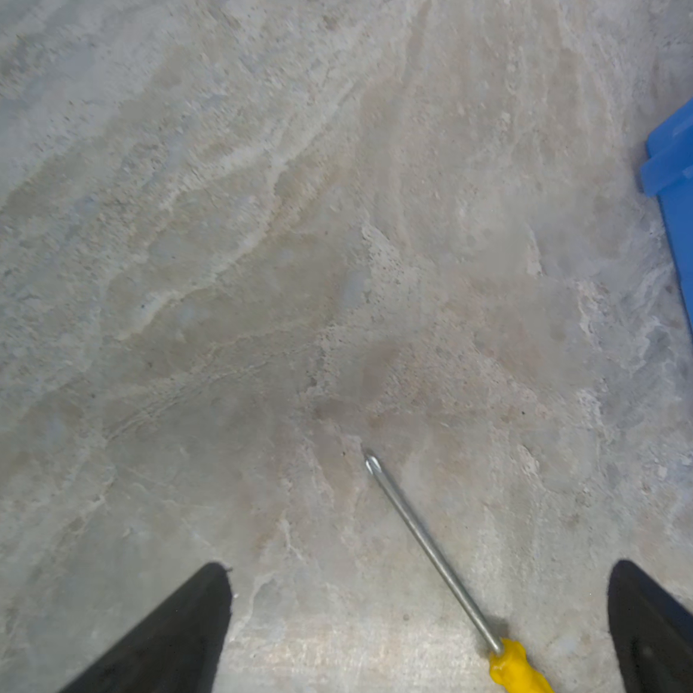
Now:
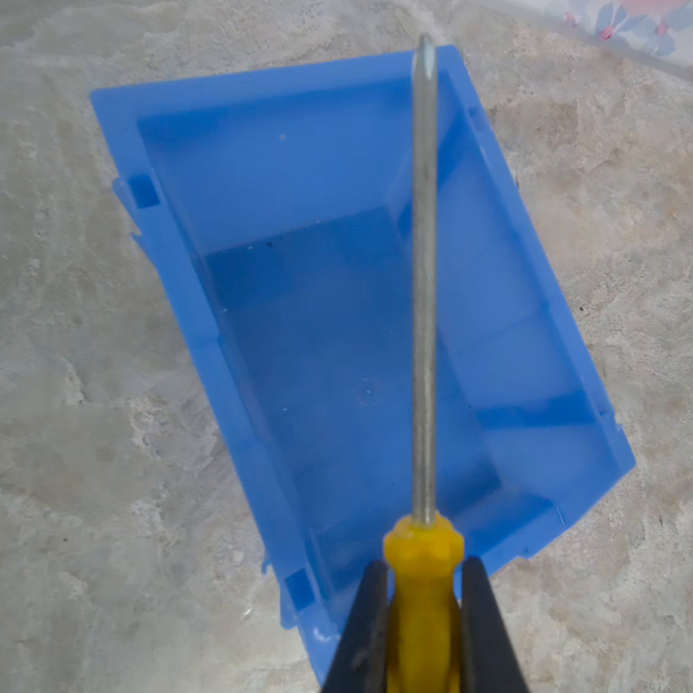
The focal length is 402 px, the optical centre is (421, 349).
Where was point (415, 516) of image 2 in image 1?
moved
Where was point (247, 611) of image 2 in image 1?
[667, 531]
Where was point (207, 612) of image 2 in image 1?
[634, 522]
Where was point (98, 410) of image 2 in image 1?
[553, 286]
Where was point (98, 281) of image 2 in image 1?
[557, 148]
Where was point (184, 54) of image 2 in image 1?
out of view
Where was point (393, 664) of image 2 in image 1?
on the gripper
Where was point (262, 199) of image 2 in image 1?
out of view
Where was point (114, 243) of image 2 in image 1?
[570, 110]
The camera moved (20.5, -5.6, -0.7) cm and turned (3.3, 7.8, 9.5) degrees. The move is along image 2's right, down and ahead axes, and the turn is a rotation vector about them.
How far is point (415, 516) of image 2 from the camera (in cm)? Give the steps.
Match in image 1: it moved, so can't triangulate
Estimated depth ≈ 9.2 cm
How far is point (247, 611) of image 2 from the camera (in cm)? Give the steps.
Match in image 1: (667, 531)
Lens distortion: small, but non-square pixels can throw off triangulation
Estimated depth ≈ 22.0 cm
